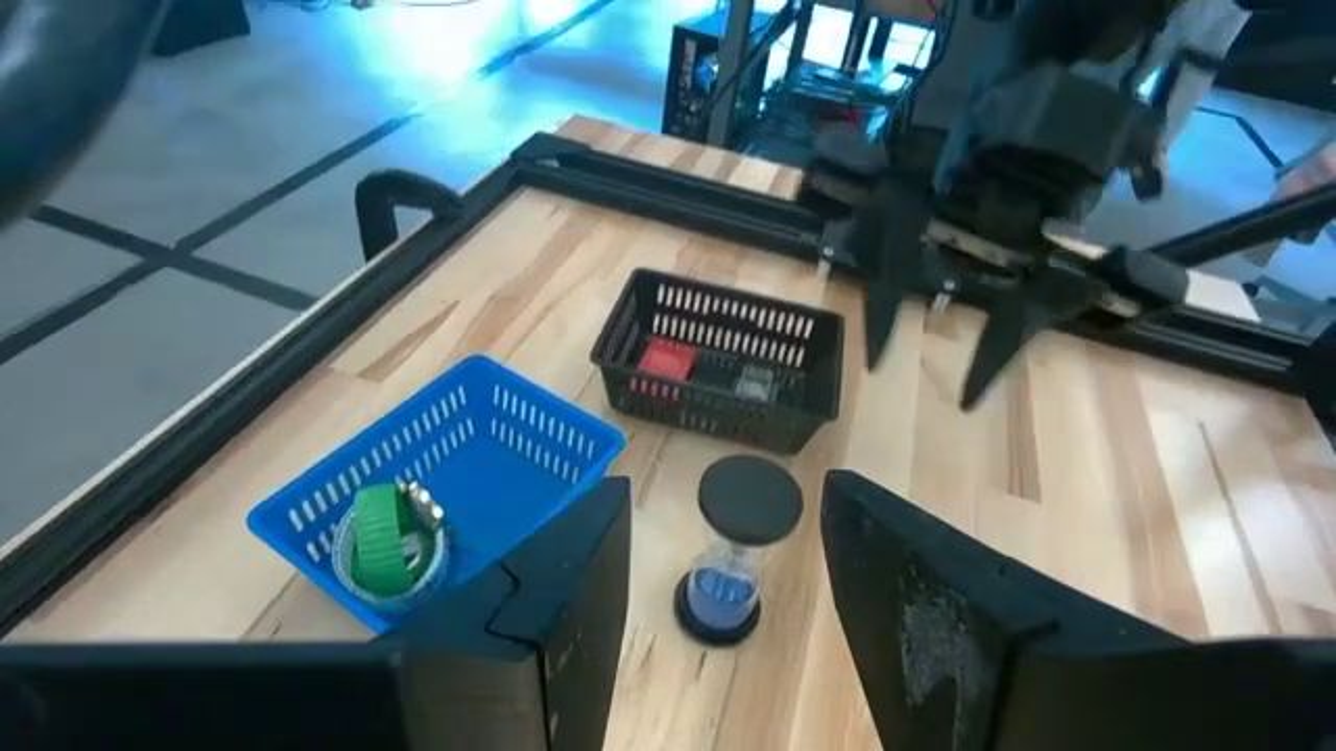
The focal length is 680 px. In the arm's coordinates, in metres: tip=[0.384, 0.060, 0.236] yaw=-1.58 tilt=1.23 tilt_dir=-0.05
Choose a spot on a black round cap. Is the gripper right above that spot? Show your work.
Black round cap: at (748, 487)
Where the gripper would land: below the image
Error right in the image ≈ 0.038 m
Error up in the image ≈ 0.128 m
Image right, in the arm's axes = (cos(yaw), sin(yaw)) = (cos(-1.58), sin(-1.58)) = (-0.009, -1.000)
Image up, in the arm's axes = (-sin(yaw), cos(yaw)) = (1.000, -0.009)
Move = error right · image right + error up · image up = 0.038 · (-0.009, -1.000) + 0.128 · (1.000, -0.009) = (0.128, -0.039) m
New position = tip + move = (0.384, 0.060) + (0.128, -0.039) = (0.512, 0.021) m
Distance to move = √(0.128² + (-0.039)²) = 0.134 m
Lined up (within 0.02 m)? 0.134 ≥ 0.02, so no
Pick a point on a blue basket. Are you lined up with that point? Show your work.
Blue basket: at (489, 439)
Where the gripper would land: below the image
Error right in the image ≈ -0.102 m
Error up in the image ≈ 0.230 m
Image right, in the arm's axes = (cos(yaw), sin(yaw)) = (cos(-1.58), sin(-1.58)) = (-0.009, -1.000)
Image up, in the arm's axes = (-sin(yaw), cos(yaw)) = (1.000, -0.009)
Move = error right · image right + error up · image up = -0.102 · (-0.009, -1.000) + 0.230 · (1.000, -0.009) = (0.231, 0.100) m
New position = tip + move = (0.384, 0.060) + (0.231, 0.100) = (0.615, 0.160) m
Distance to move = √(0.231² + 0.100²) = 0.252 m
Lined up (within 0.02 m)? 0.252 ≥ 0.02, so no
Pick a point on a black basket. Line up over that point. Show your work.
Black basket: at (754, 334)
Where the gripper would land: below the image
Error right in the image ≈ 0.071 m
Error up in the image ≈ 0.335 m
Image right, in the arm's axes = (cos(yaw), sin(yaw)) = (cos(-1.58), sin(-1.58)) = (-0.009, -1.000)
Image up, in the arm's axes = (-sin(yaw), cos(yaw)) = (1.000, -0.009)
Move = error right · image right + error up · image up = 0.071 · (-0.009, -1.000) + 0.335 · (1.000, -0.009) = (0.334, -0.074) m
New position = tip + move = (0.384, 0.060) + (0.334, -0.074) = (0.718, -0.014) m
Distance to move = √(0.334² + (-0.074)²) = 0.342 m
Already lined up (within 0.02 m)? 0.342 ≥ 0.02, so no
